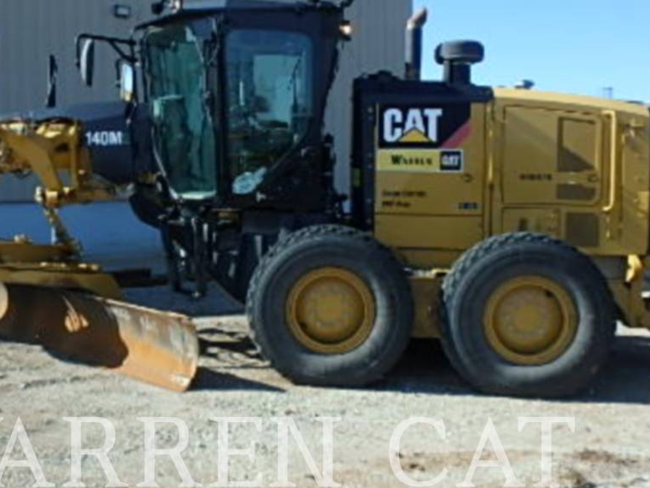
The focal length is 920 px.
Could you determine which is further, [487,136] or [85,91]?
[85,91]

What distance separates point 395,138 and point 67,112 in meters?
2.79

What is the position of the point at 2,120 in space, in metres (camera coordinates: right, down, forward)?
(-2.68, -1.02, 7.36)

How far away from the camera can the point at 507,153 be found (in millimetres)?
7106

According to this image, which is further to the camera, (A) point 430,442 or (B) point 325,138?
(B) point 325,138

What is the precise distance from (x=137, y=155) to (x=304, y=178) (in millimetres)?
1471

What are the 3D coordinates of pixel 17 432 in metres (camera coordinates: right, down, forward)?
(-1.80, 1.10, 5.25)

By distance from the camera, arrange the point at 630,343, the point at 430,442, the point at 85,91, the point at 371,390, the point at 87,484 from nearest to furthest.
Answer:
the point at 87,484 → the point at 430,442 → the point at 371,390 → the point at 630,343 → the point at 85,91

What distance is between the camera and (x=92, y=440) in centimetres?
519

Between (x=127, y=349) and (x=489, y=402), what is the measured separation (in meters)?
2.60

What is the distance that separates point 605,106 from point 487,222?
1.25 m

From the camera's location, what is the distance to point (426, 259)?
7.20 m

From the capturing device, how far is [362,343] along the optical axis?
659 centimetres

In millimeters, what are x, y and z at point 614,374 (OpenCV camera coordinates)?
(2199, 997, 7394)

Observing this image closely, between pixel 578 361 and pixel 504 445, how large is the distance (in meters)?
1.25

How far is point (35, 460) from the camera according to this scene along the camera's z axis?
479 cm

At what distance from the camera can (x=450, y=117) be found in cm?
709

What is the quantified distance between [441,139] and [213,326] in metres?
2.93

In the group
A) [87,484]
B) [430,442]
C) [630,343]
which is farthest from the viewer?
[630,343]

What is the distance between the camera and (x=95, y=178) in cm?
761

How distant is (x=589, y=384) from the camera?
6.65 meters

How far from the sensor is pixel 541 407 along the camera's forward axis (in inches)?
251

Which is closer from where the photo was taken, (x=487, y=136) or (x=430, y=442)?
(x=430, y=442)
